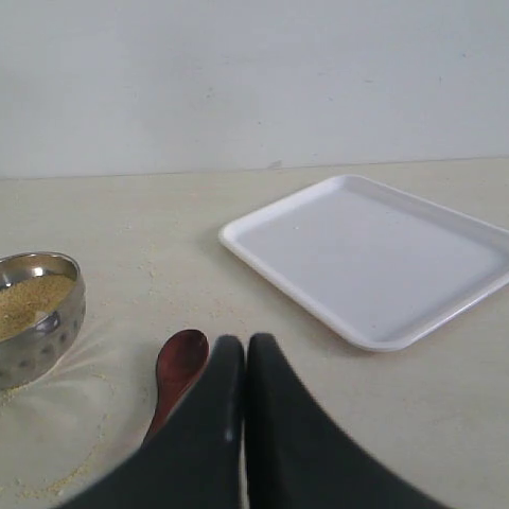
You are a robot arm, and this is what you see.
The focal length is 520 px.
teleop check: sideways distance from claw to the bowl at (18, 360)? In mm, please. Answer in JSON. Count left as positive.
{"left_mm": 163}
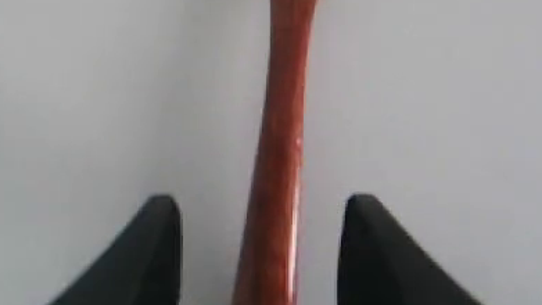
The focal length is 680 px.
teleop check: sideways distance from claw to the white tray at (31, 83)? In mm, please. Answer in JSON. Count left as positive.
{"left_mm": 50}
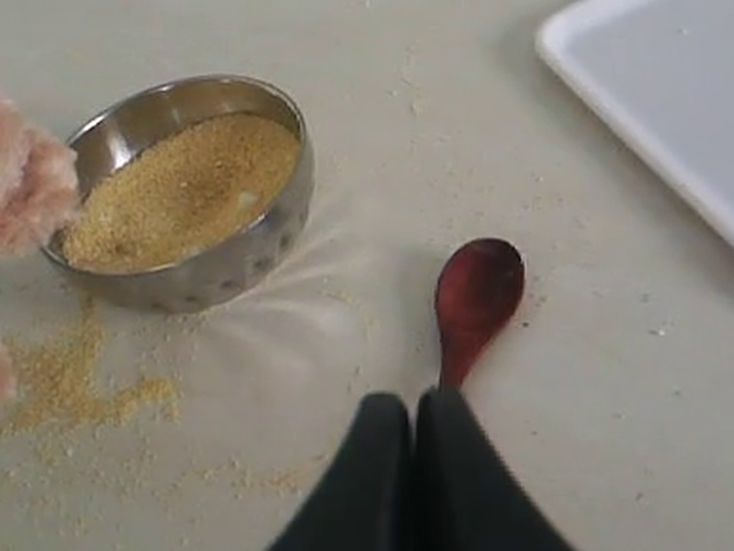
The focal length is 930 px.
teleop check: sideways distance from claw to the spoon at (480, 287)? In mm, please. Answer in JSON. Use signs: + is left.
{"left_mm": -34}
